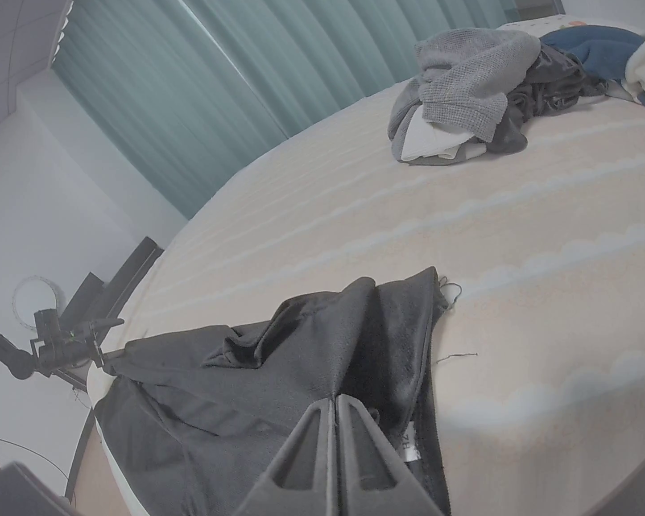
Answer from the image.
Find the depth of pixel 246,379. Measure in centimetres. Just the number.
15.2
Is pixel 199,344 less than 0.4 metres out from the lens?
yes
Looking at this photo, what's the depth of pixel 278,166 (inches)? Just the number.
31.6
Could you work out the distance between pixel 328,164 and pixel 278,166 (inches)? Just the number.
15.8
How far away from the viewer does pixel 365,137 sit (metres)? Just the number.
0.475
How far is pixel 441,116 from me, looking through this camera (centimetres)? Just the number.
20.2
